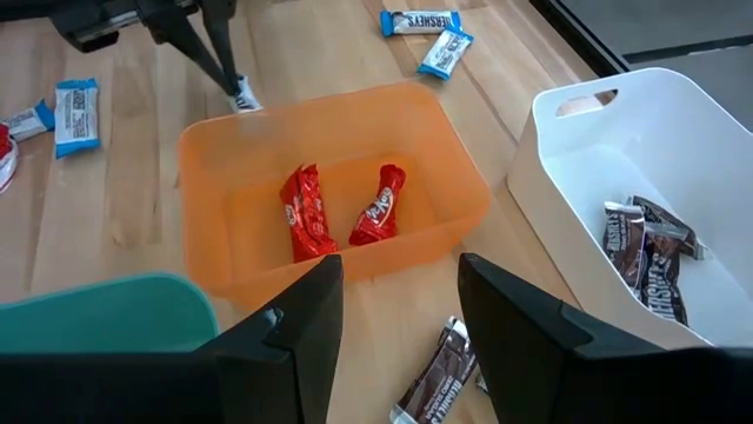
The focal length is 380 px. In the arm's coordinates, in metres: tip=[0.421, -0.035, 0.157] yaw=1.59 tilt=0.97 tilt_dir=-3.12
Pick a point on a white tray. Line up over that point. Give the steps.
White tray: at (660, 146)
Spot straight below the gripper: (391, 384)
Offset right in the picture ~ 0.226 m
Offset up in the picture ~ 0.177 m
Picture right, in the arm's axes = (cos(yaw), sin(yaw)) = (cos(1.59), sin(1.59)) = (-0.019, 1.000)
Picture up, in the arm's axes = (-sin(yaw), cos(yaw)) = (-1.000, -0.019)
Move = offset right * picture right + offset up * picture up = 0.226 * (-0.019, 1.000) + 0.177 * (-1.000, -0.019) = (-0.181, 0.223) m
Goal = tip + move = (0.421, -0.035) + (-0.181, 0.223) = (0.240, 0.188) m
Distance to move = sqrt((-0.181)**2 + 0.223**2) = 0.287 m
Lined up before the move (within 0.02 m)? 0.287 >= 0.02, so no
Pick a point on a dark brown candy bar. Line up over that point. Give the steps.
Dark brown candy bar: at (421, 408)
Spot straight below the gripper: (391, 384)
Offset right in the picture ~ 0.018 m
Offset up in the picture ~ -0.015 m
Picture right, in the arm's axes = (cos(yaw), sin(yaw)) = (cos(1.59), sin(1.59)) = (-0.019, 1.000)
Picture up, in the arm's axes = (-sin(yaw), cos(yaw)) = (-1.000, -0.019)
Move = offset right * picture right + offset up * picture up = 0.018 * (-0.019, 1.000) + (-0.015) * (-1.000, -0.019) = (0.015, 0.018) m
Goal = tip + move = (0.421, -0.035) + (0.015, 0.018) = (0.436, -0.017) m
Distance to move = sqrt(0.015**2 + 0.018**2) = 0.023 m
Lined up before the move (within 0.02 m)? 0.023 >= 0.02, so no
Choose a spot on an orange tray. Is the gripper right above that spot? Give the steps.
Orange tray: at (361, 130)
Spot straight below the gripper: (391, 384)
Offset right in the picture ~ -0.022 m
Offset up in the picture ~ 0.183 m
Picture right, in the arm's axes = (cos(yaw), sin(yaw)) = (cos(1.59), sin(1.59)) = (-0.019, 1.000)
Picture up, in the arm's axes = (-sin(yaw), cos(yaw)) = (-1.000, -0.019)
Move = offset right * picture right + offset up * picture up = -0.022 * (-0.019, 1.000) + 0.183 * (-1.000, -0.019) = (-0.183, -0.025) m
Goal = tip + move = (0.421, -0.035) + (-0.183, -0.025) = (0.238, -0.060) m
Distance to move = sqrt((-0.183)**2 + (-0.025)**2) = 0.185 m
Lined up (within 0.02 m)? 0.185 >= 0.02, so no
